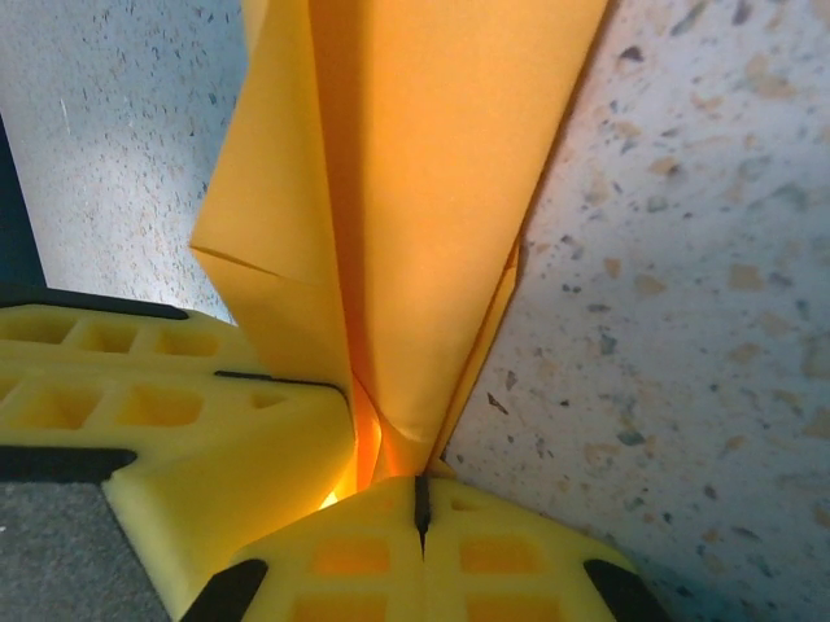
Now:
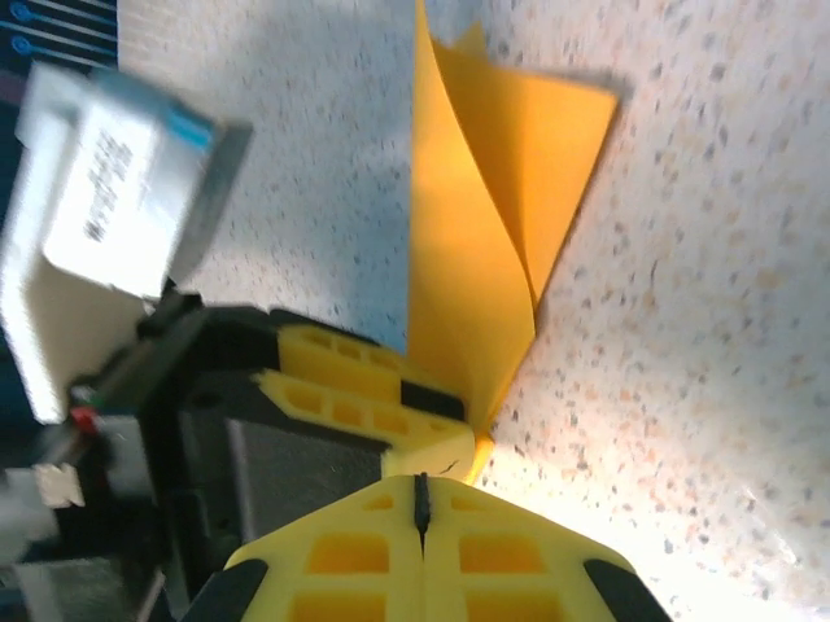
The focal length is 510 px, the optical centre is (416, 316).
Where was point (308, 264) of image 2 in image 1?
[163, 127]
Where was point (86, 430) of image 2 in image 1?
out of view
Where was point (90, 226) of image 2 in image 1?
out of view
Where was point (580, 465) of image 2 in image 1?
[625, 437]
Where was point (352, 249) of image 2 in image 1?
[204, 82]
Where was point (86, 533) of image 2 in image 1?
out of view
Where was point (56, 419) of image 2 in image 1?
out of view
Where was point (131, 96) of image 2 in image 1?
out of view
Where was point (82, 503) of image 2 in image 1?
out of view
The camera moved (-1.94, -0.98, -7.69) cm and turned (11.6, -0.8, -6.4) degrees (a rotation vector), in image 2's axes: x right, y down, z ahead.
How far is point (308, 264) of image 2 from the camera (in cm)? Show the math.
Match in image 1: (163, 127)
Lens distortion: small
Corrected for the turn = (163, 127) rotated by (-11.6, 0.8, 6.4) degrees = (201, 214)
Disparity in x = 201 - 308 = -107 px
Pixels from centre = 201 - 416 = -215 px
Depth = (focal length * move right - pixels from centre * move ahead) / disparity = (510 * (-1.94) - (-215) * (-7.69)) / (-107) = (-989.4 - 1653.35) / (-107) = -2642.75 / (-107) = 24.7 cm
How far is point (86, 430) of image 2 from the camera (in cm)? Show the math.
Match in image 1: out of view, so can't triangulate
Depth ≈ 10.4 cm
